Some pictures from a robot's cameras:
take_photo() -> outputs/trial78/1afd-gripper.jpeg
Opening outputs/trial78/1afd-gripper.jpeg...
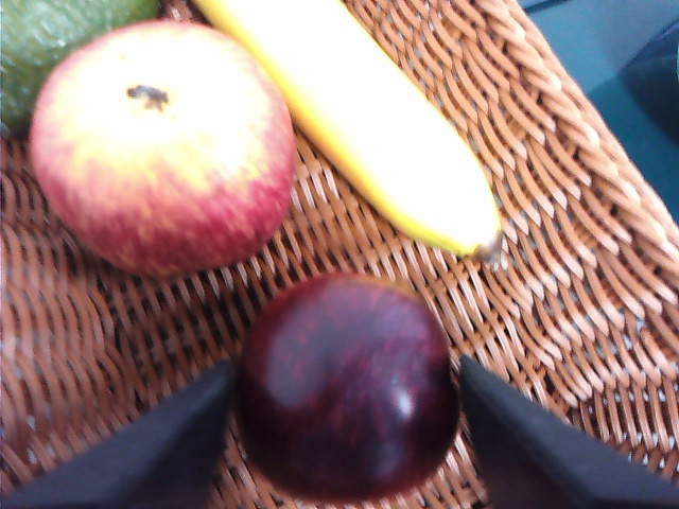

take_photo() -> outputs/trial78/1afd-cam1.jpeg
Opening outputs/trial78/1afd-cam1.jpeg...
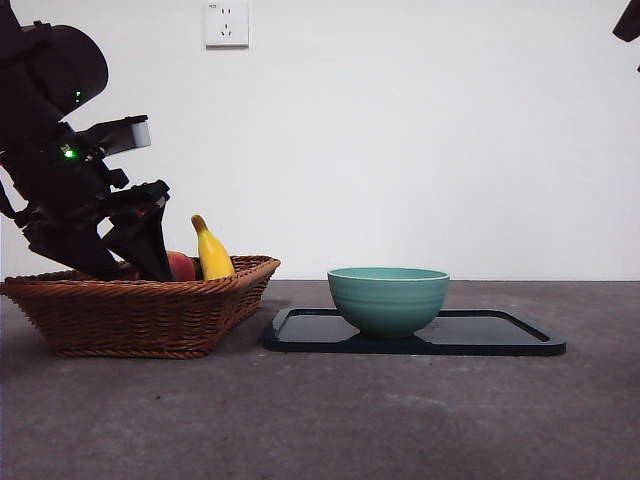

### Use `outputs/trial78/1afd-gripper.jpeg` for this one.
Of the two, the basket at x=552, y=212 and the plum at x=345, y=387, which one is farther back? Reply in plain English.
It's the basket.

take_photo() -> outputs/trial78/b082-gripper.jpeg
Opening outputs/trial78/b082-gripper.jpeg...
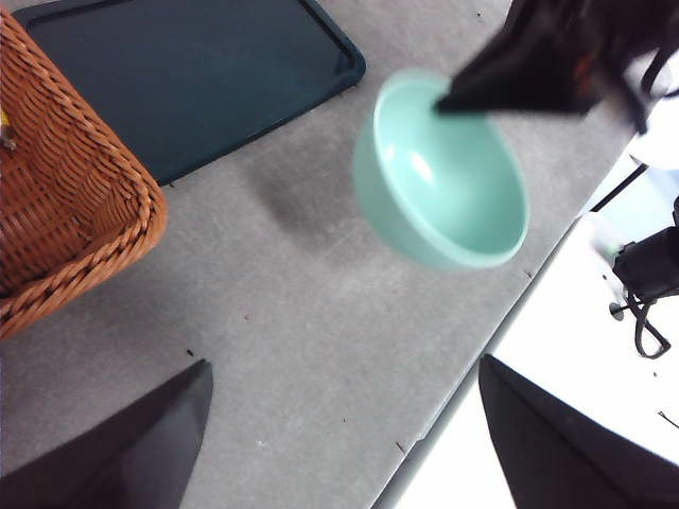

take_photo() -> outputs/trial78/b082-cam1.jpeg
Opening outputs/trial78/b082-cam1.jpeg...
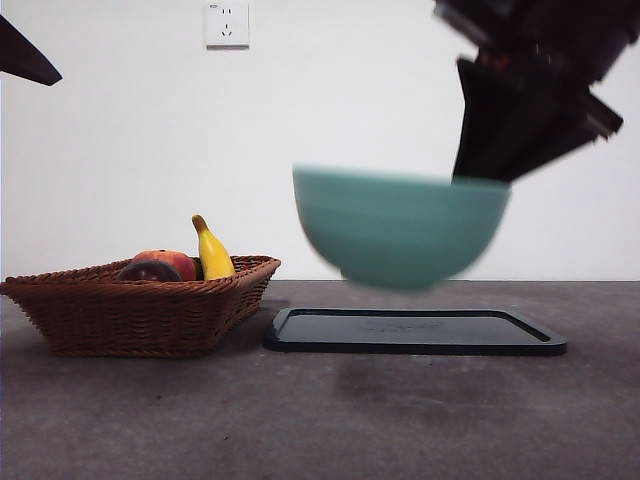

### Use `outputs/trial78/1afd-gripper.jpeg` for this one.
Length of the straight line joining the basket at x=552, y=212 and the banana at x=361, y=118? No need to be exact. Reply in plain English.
Looks like 7 centimetres.

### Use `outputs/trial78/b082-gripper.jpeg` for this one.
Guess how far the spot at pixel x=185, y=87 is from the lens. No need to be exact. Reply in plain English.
38 centimetres.

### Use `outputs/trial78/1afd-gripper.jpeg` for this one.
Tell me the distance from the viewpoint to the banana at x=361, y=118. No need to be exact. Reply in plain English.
It's roughly 15 centimetres from the lens.

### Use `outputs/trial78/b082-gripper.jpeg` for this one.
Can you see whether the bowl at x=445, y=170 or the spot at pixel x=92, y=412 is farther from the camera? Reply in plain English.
The bowl at x=445, y=170 is further.

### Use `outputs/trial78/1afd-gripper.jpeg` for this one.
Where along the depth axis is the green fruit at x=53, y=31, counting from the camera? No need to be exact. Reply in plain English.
Roughly 14 centimetres from the viewpoint.

